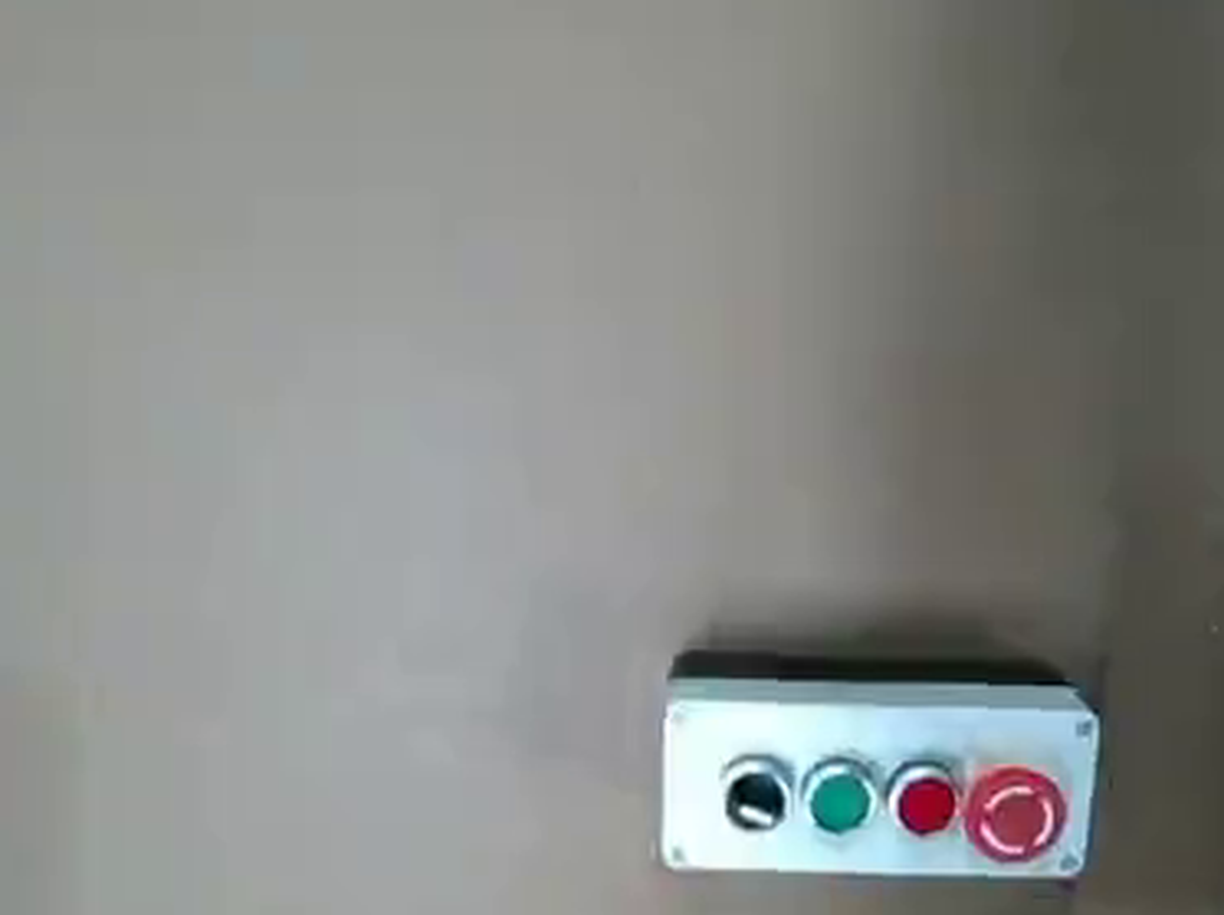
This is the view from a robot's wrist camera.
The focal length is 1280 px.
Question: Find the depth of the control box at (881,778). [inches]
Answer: 19.7 in.

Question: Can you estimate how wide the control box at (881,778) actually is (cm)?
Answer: 7.8 cm.

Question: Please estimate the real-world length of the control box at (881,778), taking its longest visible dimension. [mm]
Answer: 172 mm.

